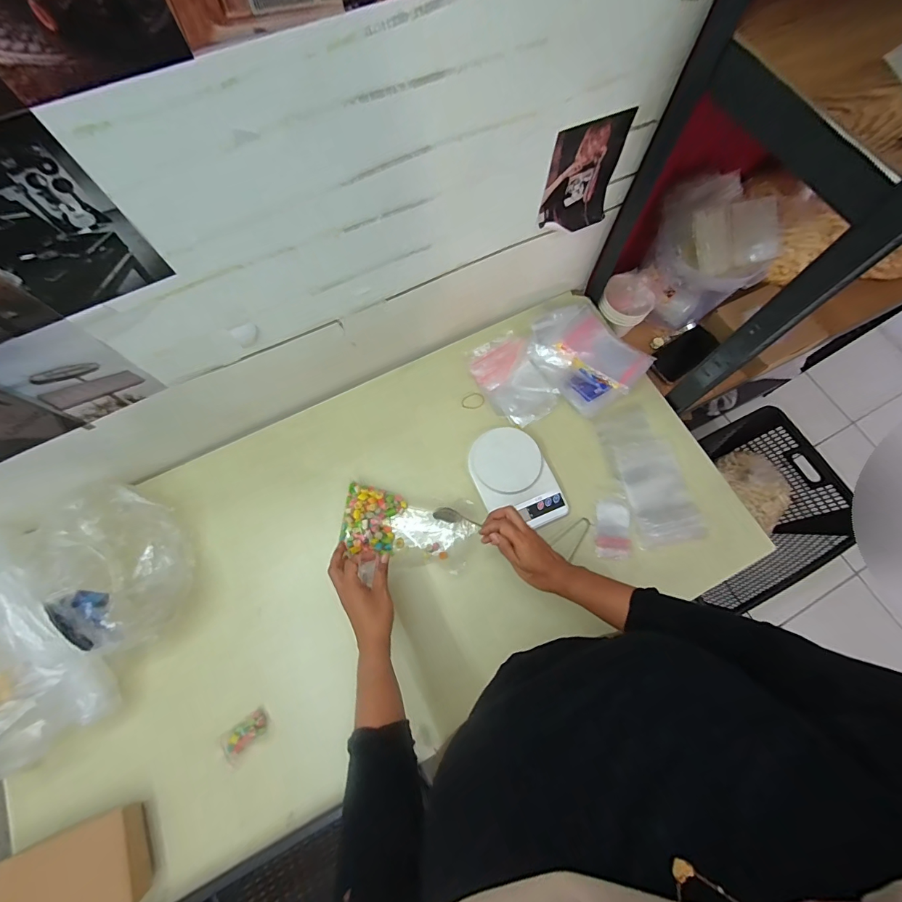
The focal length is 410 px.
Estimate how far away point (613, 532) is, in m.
0.679
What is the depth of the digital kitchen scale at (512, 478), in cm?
69.8
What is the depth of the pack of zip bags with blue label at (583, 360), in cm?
75.9
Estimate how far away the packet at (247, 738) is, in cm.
58.8
